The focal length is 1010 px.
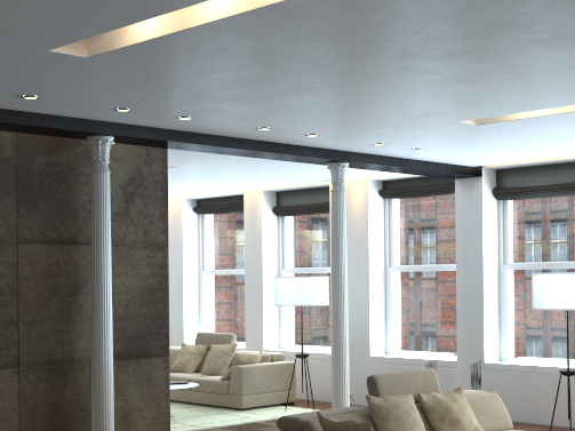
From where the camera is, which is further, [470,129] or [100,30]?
[470,129]

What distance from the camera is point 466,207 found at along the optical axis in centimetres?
1225

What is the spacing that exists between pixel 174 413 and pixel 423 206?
4.16 metres

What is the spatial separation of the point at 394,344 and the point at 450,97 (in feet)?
21.2

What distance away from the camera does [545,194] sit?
38.7 ft

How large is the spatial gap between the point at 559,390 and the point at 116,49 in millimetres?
7349

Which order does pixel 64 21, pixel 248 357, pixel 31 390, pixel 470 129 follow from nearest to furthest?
pixel 64 21 → pixel 31 390 → pixel 470 129 → pixel 248 357

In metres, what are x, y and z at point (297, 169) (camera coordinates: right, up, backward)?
(0.12, 0.54, -12.12)

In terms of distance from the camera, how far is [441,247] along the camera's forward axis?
13.0 metres

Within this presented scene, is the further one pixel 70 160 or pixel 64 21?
pixel 70 160

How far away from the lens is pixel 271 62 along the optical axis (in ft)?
20.3

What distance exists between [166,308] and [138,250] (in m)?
0.60

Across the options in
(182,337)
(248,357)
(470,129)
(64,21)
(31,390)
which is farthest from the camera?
(182,337)

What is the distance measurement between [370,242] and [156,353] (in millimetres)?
4911

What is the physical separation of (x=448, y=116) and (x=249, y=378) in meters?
5.79

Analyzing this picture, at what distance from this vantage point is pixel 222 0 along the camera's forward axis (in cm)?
518

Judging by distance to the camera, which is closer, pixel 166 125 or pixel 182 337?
pixel 166 125

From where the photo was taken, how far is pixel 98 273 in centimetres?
842

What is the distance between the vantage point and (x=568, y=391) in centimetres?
1018

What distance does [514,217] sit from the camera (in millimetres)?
12205

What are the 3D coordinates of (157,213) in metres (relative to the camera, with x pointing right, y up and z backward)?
(-1.18, 0.02, -9.22)

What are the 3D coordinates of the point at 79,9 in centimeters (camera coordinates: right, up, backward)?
(-101, 99, -498)

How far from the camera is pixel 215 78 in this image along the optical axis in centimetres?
666
